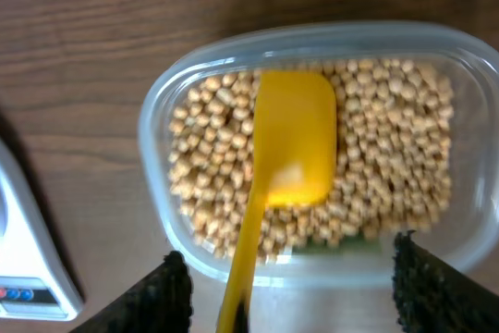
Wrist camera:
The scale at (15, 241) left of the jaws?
yep
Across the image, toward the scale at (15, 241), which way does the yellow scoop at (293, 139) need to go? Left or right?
left
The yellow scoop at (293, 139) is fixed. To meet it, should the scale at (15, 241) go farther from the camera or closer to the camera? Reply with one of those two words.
closer
